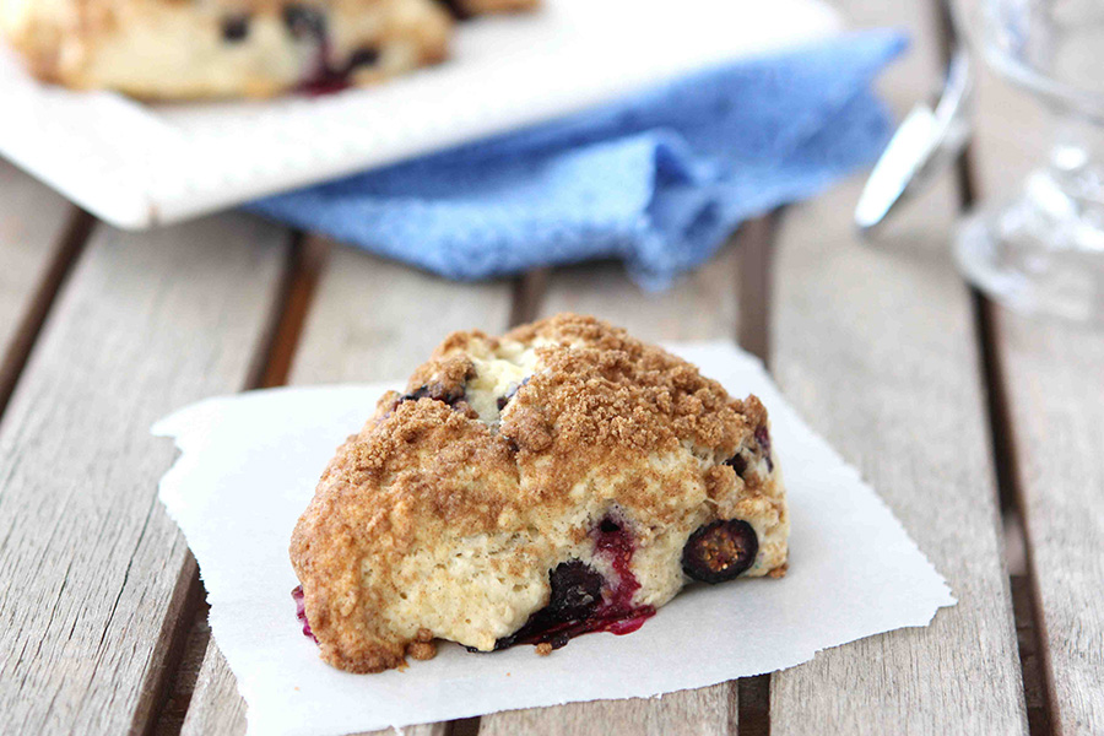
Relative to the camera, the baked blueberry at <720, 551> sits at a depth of 15.7 inches.
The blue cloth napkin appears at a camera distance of 21.7 inches.
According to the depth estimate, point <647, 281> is 21.3 inches from the camera.
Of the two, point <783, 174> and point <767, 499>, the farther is point <783, 174>.
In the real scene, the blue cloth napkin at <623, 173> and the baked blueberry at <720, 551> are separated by 7.0 inches, point to point.
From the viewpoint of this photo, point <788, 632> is 15.5 inches away.
